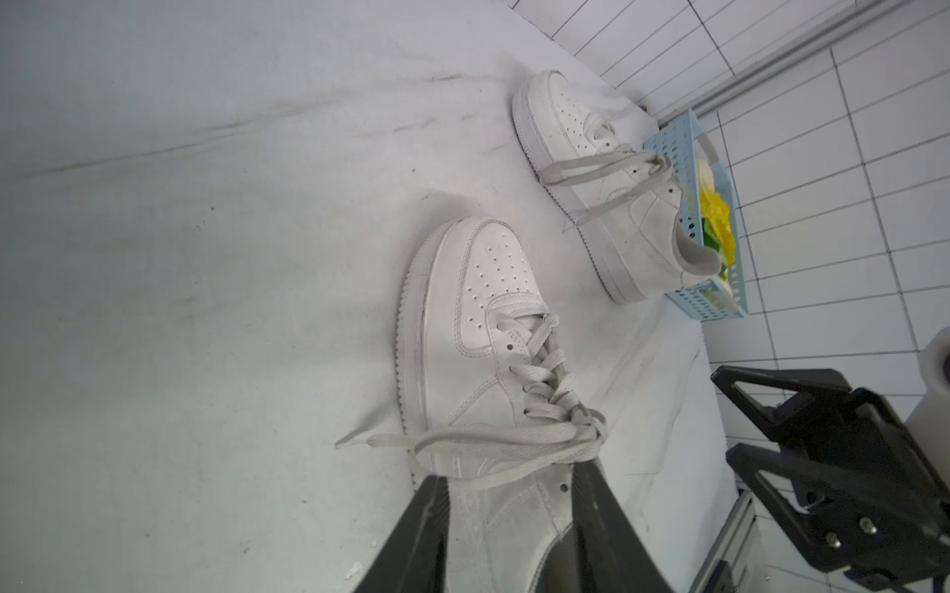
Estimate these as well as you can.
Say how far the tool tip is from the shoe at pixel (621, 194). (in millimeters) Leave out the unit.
317

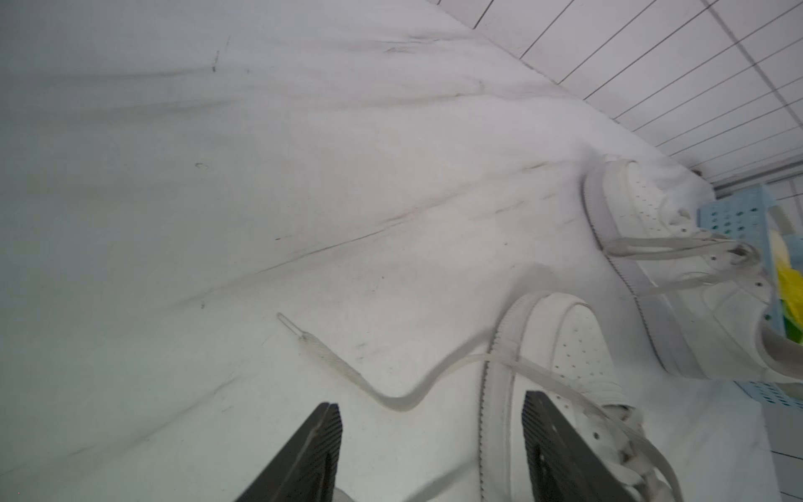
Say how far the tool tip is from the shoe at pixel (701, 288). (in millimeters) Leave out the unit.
346

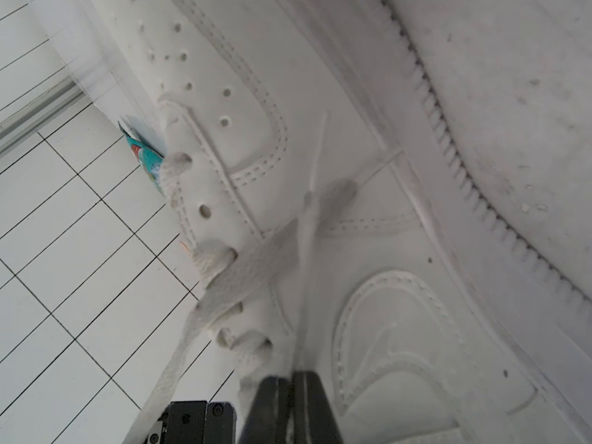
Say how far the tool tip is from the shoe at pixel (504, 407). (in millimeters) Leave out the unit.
60

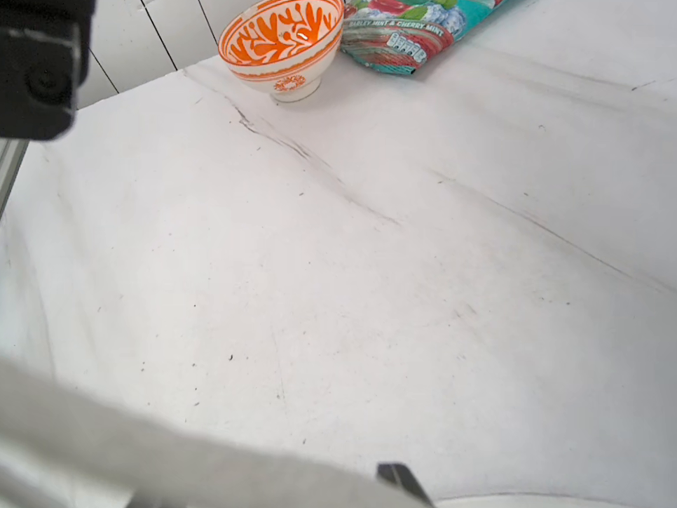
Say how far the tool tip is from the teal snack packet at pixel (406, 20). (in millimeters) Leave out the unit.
396

